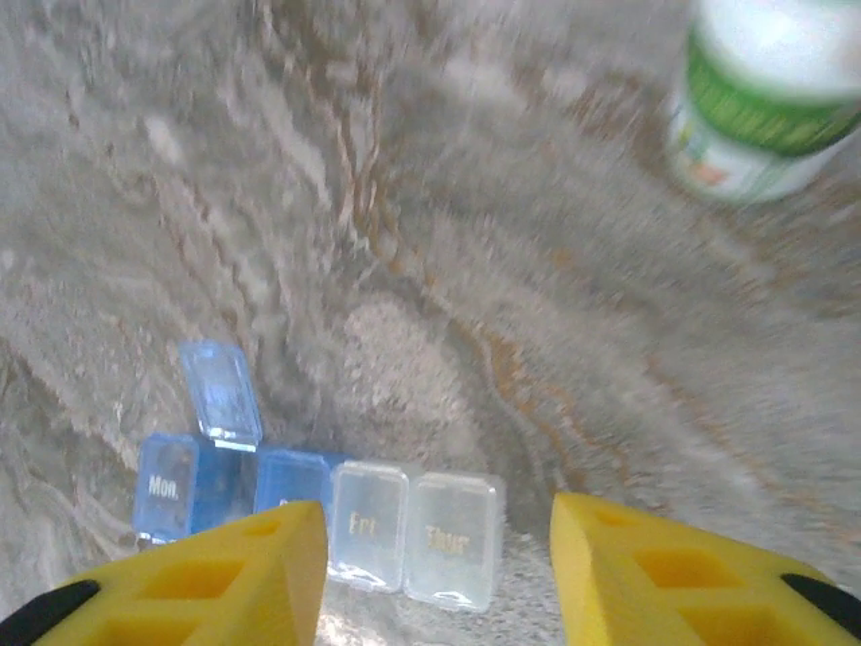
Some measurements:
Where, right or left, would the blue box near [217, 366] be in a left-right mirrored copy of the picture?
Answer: right
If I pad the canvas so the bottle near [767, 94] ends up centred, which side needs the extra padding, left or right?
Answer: right
